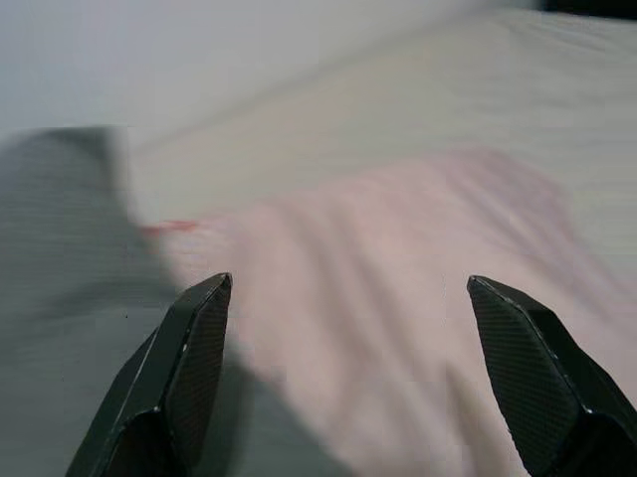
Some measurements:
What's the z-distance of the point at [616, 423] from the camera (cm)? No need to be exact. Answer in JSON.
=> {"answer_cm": 7}
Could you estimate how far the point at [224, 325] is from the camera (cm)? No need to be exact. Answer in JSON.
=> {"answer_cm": 10}
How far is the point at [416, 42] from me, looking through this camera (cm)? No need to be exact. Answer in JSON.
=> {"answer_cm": 84}
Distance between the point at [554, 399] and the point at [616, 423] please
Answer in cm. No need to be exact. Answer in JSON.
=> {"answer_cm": 1}
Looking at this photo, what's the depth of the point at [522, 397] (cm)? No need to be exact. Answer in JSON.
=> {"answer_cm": 9}
